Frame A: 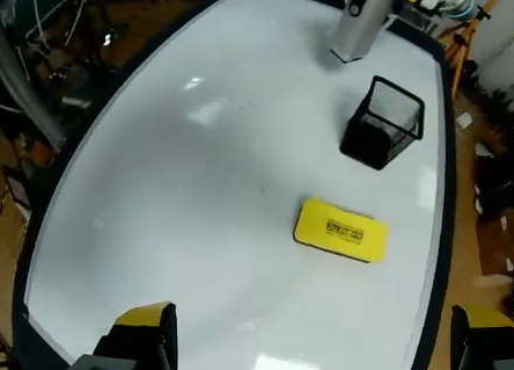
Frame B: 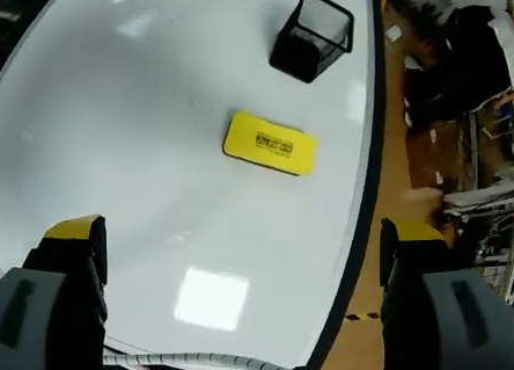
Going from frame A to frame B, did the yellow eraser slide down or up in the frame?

Up

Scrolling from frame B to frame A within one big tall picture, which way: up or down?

Up

